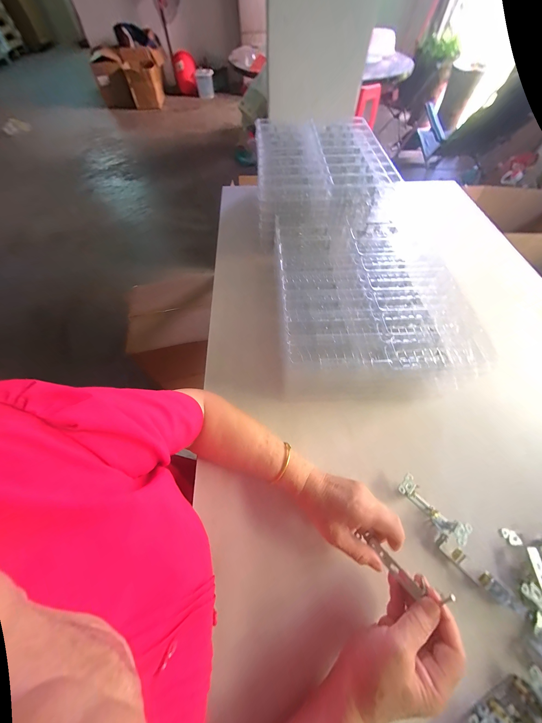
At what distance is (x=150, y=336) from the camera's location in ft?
2.883

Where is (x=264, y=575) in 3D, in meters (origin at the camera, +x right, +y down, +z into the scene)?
(-0.009, 0.307, 0.333)

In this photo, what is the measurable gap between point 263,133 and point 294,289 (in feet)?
2.035

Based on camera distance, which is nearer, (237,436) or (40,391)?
(40,391)

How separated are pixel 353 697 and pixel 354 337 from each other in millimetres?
425

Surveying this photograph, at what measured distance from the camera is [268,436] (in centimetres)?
38.0

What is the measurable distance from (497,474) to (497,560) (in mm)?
139

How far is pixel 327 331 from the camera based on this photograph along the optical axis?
0.422m

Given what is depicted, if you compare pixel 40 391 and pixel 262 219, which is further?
pixel 262 219

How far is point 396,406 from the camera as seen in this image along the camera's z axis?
1.510 ft

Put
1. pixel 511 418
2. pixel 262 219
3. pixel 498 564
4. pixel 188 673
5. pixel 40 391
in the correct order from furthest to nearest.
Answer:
pixel 262 219, pixel 511 418, pixel 498 564, pixel 188 673, pixel 40 391

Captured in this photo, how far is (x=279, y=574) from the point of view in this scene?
1.099 ft

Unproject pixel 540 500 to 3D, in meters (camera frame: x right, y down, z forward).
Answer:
(0.457, 0.235, 0.394)

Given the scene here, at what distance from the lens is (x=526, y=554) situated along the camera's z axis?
34.4cm

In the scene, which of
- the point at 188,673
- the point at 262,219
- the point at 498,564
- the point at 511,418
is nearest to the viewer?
the point at 188,673

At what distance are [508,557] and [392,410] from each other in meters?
0.254

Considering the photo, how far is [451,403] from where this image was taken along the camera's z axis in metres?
0.468

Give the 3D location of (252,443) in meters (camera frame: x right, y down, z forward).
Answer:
(-0.029, 0.127, 0.360)

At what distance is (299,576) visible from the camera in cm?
33.4

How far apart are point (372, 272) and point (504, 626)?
0.580m

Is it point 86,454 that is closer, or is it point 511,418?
point 86,454

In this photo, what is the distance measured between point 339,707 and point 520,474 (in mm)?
451

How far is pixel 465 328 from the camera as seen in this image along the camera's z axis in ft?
1.340
